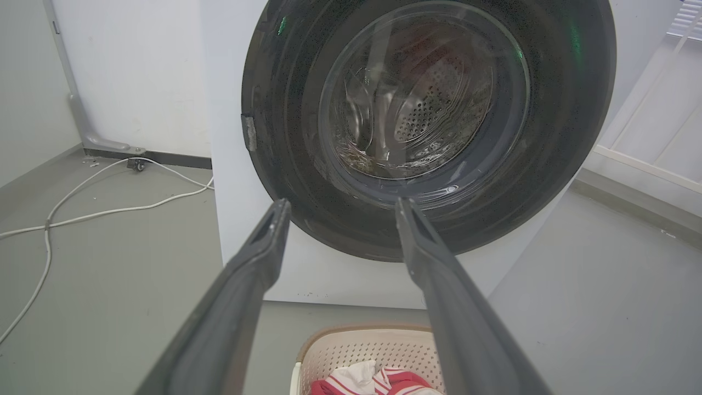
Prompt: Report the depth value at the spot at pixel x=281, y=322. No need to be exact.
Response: 63 centimeters

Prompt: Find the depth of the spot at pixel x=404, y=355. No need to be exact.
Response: 54 centimeters

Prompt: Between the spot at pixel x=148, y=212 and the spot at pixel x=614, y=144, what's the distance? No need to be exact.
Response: 220 centimeters

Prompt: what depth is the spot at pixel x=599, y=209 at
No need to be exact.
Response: 132 centimeters

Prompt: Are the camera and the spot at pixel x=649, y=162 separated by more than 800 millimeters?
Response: Yes

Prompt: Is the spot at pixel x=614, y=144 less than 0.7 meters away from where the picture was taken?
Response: No

